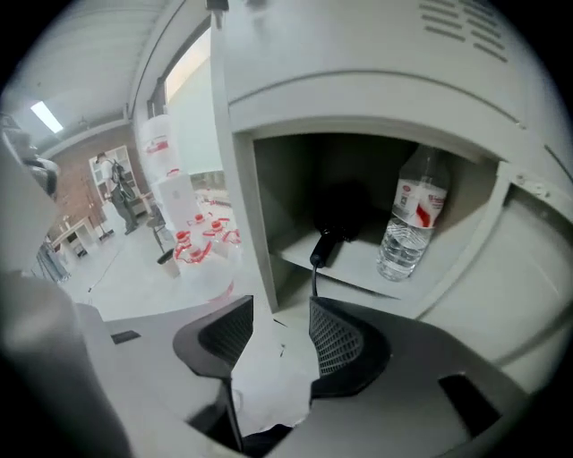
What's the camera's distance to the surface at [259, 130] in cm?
11.6 cm

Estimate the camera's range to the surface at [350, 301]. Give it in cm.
38.6 cm

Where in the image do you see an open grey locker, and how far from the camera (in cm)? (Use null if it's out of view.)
[358, 269], 23.3 cm

